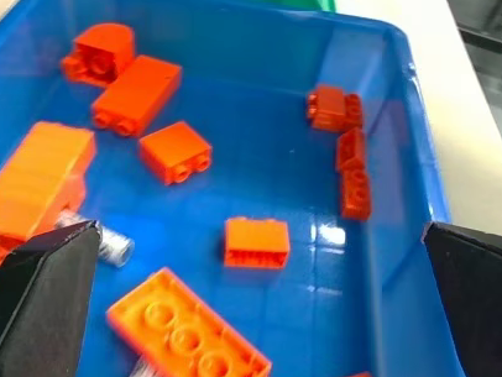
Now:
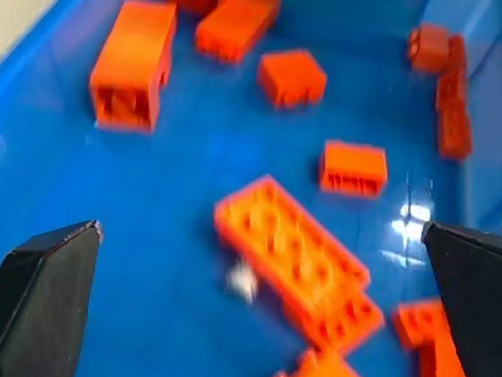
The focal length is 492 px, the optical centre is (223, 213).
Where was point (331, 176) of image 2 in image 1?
[235, 252]
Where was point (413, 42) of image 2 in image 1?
[311, 103]
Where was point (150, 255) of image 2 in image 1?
hidden
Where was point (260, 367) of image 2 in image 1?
out of view
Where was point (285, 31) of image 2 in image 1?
[186, 100]
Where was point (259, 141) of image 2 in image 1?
[160, 221]
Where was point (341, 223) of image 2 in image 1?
[247, 302]
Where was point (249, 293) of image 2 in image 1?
out of view
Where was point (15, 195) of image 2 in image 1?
out of view
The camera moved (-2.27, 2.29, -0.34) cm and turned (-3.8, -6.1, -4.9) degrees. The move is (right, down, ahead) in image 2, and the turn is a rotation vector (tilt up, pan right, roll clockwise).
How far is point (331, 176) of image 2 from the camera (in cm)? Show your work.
Same point in image 1: (235, 252)
Lens distortion: small
Corrected for the turn = (235, 252) rotated by (3.8, 6.1, 4.9) degrees = (286, 223)
Disparity in y = 223 - 176 = 47 px
Pixels from centre = 223 - 213 = 10 px
Depth = (focal length * move down - pixels from centre * move ahead) / disparity = (492 * 2.29 - 10 * (-0.34)) / 47 = (1126.68 - (-3.4)) / 47 = 1130.08 / 47 = 24.0 cm
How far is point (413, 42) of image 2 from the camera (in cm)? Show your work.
Same point in image 1: (311, 103)
Lens distortion: small
Corrected for the turn = (311, 103) rotated by (3.8, 6.1, 4.9) degrees = (379, 75)
Disparity in x = 379 - 413 = -34 px
Pixels from centre = 379 - 223 = 156 px
Depth = (focal length * move right - pixels from centre * move ahead) / disparity = (492 * (-2.27) - 156 * (-0.34)) / (-34) = (-1116.84 - (-53.04)) / (-34) = -1063.8 / (-34) = 31.3 cm
